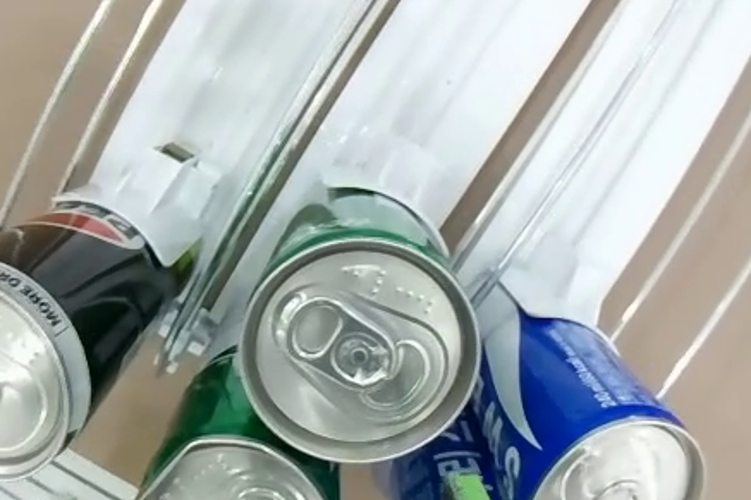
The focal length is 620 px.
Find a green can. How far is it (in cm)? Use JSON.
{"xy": [358, 344], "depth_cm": 12.7}
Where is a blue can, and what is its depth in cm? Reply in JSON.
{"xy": [598, 468], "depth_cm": 13.7}
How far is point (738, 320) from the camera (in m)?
0.27
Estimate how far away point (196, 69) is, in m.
0.23
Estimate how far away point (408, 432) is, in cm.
13.3
